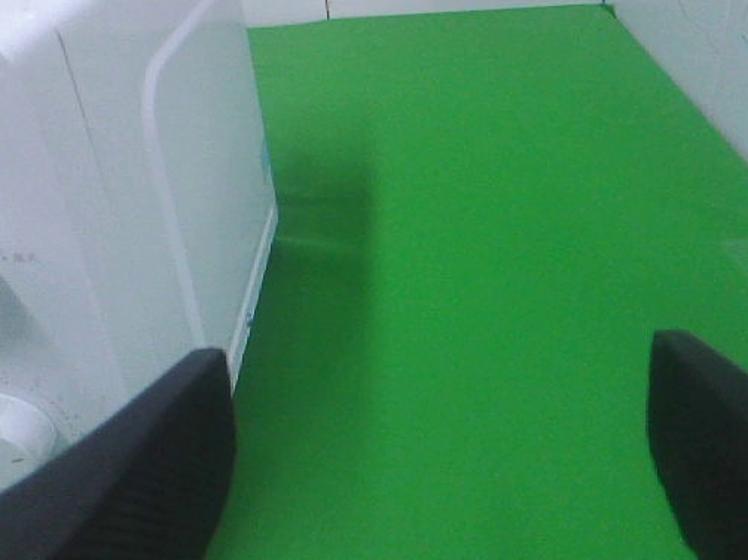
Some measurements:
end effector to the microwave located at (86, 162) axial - 14 centimetres
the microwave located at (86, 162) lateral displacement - left 11 centimetres
